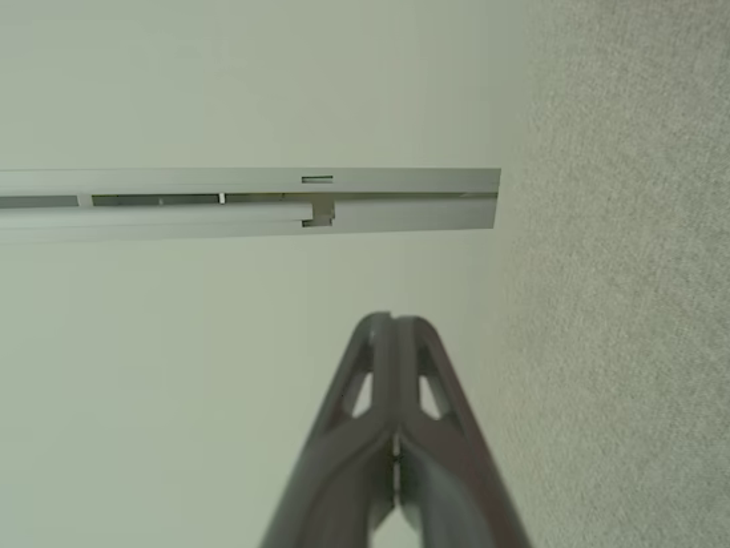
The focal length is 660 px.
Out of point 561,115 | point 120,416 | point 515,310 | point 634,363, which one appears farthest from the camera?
point 120,416

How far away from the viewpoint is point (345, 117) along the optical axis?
0.686m

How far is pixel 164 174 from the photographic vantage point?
0.680 meters

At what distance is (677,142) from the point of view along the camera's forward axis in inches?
8.18

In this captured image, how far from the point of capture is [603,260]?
0.257m

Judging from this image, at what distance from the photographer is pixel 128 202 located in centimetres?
68.9

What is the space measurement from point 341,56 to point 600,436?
49.8cm

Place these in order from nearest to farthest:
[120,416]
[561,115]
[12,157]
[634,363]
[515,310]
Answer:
[634,363] → [561,115] → [515,310] → [12,157] → [120,416]

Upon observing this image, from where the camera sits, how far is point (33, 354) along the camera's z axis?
0.749 metres

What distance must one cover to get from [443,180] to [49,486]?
62.6 cm

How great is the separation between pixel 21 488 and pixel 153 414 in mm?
208

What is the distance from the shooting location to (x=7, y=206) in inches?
26.59

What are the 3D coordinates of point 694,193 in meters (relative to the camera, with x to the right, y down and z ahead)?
(0.102, -0.025, 0.200)

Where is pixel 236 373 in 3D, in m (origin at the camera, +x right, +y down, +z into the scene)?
(-0.153, 0.121, 0.797)

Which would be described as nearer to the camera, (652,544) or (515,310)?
(652,544)

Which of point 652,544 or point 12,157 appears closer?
point 652,544

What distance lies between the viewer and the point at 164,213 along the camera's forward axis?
0.693 metres

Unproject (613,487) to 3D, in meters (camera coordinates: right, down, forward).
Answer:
(0.098, 0.084, 0.254)

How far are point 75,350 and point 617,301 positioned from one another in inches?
26.22

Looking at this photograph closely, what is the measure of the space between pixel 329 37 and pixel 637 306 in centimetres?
49.8

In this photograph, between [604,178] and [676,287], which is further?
[604,178]

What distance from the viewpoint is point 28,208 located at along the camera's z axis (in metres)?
0.678

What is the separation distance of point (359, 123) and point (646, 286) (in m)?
0.503
